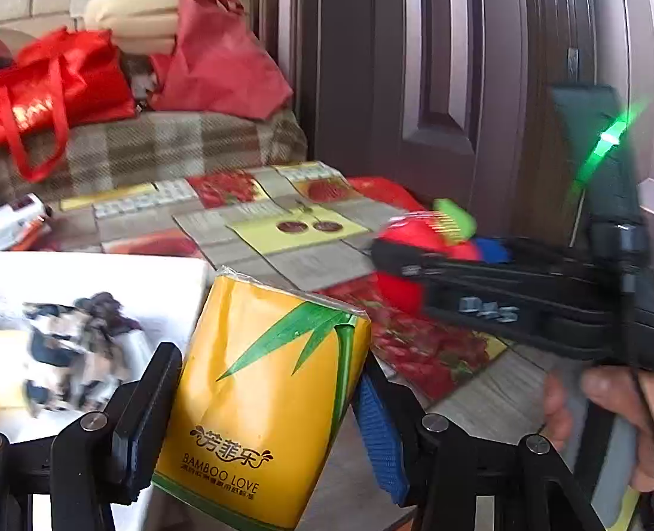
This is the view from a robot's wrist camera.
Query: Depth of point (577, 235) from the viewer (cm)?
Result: approx. 46.2 centimeters
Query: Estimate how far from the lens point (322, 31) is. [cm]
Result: approx. 73.3 centimeters
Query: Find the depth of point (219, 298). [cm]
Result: approx. 10.0 centimeters
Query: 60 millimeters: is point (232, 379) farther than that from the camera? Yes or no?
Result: yes
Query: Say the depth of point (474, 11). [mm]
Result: approx. 587 millimeters
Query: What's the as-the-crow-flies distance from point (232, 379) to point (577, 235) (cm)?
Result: approx. 55.6 centimeters
